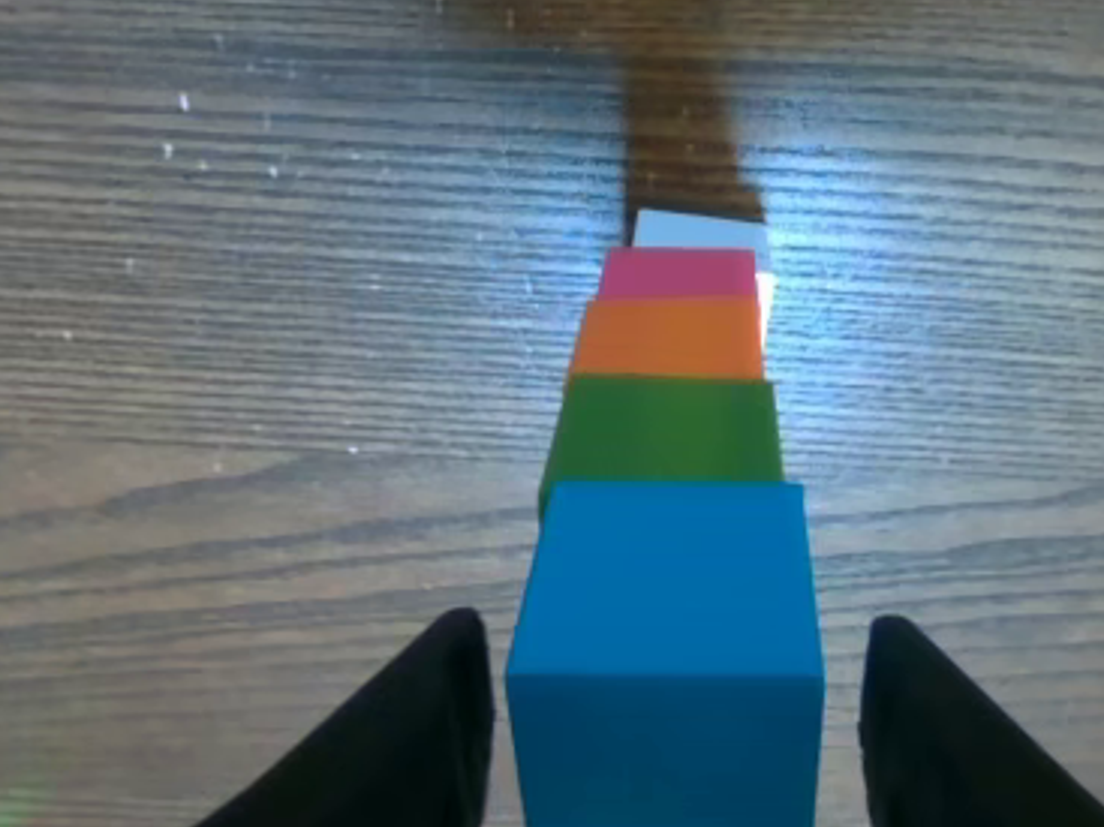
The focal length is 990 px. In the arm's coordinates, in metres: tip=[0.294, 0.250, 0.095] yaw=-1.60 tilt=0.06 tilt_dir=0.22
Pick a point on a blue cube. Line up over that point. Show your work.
Blue cube: at (660, 708)
Spot straight below the gripper: (681, 661)
Offset right in the picture ~ -0.002 m
Offset up in the picture ~ 0.010 m, ignoring height (the point only appears below the landing spot because of the viewpoint)
Picture right, in the arm's axes = (cos(yaw), sin(yaw)) = (cos(-1.60), sin(-1.60)) = (-0.029, -1.000)
Picture up, in the arm's axes = (-sin(yaw), cos(yaw)) = (1.000, -0.029)
Move = offset right * picture right + offset up * picture up = -0.002 * (-0.029, -1.000) + 0.010 * (1.000, -0.029) = (0.010, 0.002) m
New position = tip + move = (0.294, 0.250) + (0.010, 0.002) = (0.304, 0.252) m
Distance to move = sqrt(0.010**2 + 0.002**2) = 0.010 m
Lined up before moving (within 0.02 m)? 0.010 < 0.02, so yes
